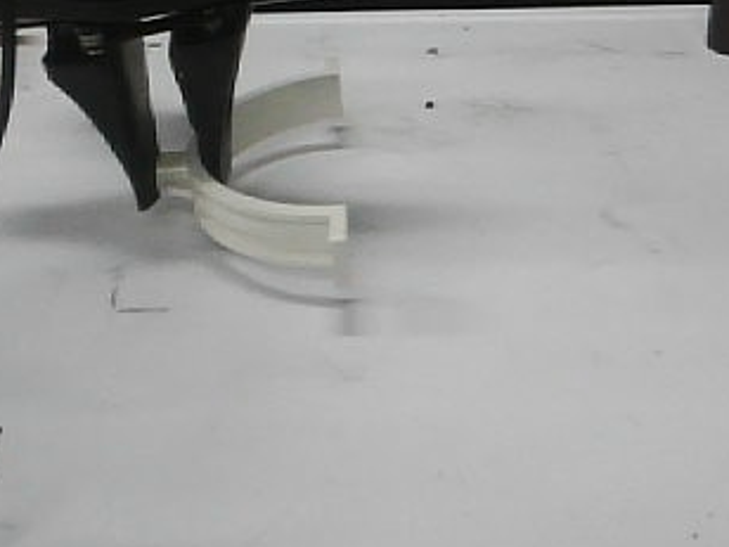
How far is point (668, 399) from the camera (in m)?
0.358
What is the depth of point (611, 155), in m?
0.501
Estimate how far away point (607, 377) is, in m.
0.368
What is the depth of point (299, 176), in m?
0.490
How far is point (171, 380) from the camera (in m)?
0.368
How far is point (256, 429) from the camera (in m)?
0.348
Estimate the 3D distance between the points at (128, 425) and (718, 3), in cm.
37.1
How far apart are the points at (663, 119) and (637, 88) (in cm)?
3.3
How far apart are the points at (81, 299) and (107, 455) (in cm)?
8.3
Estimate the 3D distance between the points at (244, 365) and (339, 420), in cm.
4.1
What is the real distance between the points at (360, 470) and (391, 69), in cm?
28.6
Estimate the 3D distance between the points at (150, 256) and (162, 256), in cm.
0.4
